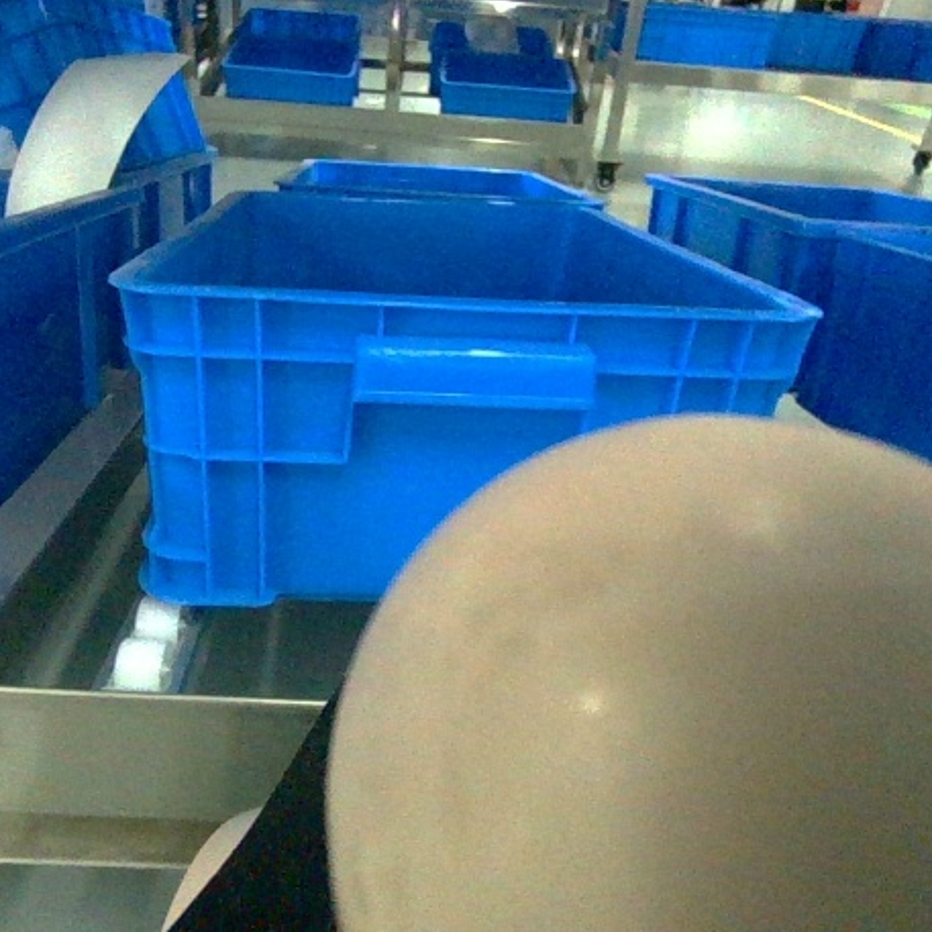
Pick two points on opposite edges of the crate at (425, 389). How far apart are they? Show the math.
Real size ≈ 29.8 cm
Edges: (146, 405), (796, 369)
Size in the image = √((796 - 146)² + (405 - 369)²) = 651 px
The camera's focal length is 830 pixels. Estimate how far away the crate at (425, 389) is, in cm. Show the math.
Depth = focal length · real size / size in the image = 830 · 29.8 / 651 = 38.0 cm
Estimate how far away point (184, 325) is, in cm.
35.4
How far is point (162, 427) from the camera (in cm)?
37.8
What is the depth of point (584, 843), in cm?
6.1
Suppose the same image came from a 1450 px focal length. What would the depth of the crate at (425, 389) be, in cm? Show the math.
Depth = focal length · real size / size in the image = 1450 · 29.8 / 651 = 66.4 cm
